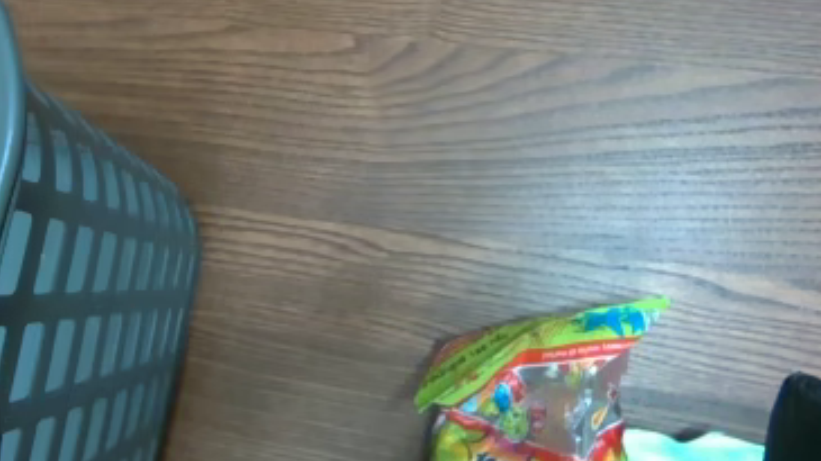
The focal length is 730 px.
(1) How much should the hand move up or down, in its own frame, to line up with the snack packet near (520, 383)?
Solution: The gripper should go 204 millimeters down.
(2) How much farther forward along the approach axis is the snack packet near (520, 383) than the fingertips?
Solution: About 222 millimeters.
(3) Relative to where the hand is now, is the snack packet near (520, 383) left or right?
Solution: The answer is right.
